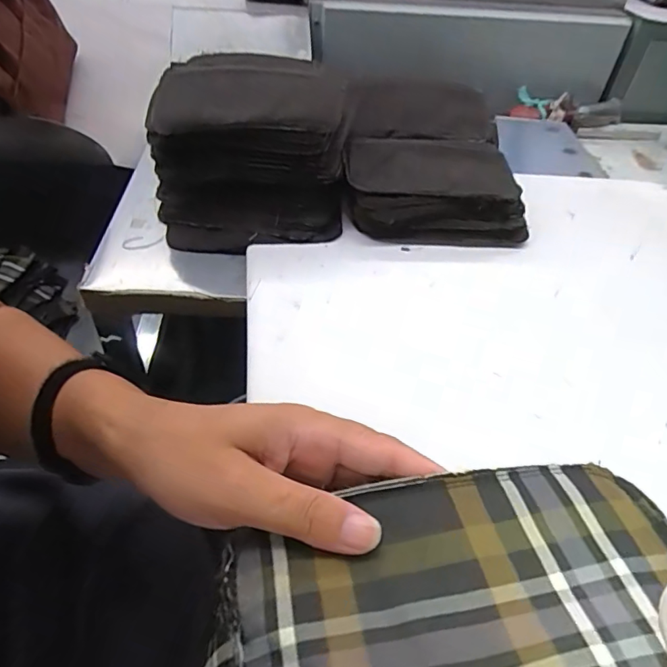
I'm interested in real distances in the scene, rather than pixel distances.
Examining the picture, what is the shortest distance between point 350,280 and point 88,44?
2.524 ft

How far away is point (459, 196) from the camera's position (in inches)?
21.92

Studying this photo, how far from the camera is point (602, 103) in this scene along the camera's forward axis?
3.541ft

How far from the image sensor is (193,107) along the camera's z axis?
0.53 m

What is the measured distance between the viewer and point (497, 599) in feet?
0.68

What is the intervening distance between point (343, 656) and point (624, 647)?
0.10 meters

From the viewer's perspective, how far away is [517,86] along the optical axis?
3.442 ft

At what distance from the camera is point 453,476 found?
24.5 cm

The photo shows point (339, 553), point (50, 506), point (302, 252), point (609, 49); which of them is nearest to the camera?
point (339, 553)

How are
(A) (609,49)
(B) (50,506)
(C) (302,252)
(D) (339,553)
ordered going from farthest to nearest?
(A) (609,49) → (C) (302,252) → (B) (50,506) → (D) (339,553)

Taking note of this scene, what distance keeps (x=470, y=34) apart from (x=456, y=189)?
67.0cm

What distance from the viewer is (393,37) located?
100.9cm

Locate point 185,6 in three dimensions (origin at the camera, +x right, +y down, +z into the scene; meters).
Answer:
(-0.291, -0.645, 1.016)

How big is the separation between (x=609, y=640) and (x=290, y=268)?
1.346 feet

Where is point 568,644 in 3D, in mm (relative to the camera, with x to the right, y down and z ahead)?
(87, 115, 190)

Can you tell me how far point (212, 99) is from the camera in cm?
53.3

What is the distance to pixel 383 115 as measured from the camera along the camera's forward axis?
0.65 metres

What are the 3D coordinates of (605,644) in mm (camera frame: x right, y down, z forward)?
(100, 114, 189)

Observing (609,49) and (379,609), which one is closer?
(379,609)

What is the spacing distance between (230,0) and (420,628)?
114.8cm

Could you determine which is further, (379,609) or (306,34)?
(306,34)

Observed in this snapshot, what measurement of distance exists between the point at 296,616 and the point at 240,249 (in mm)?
424
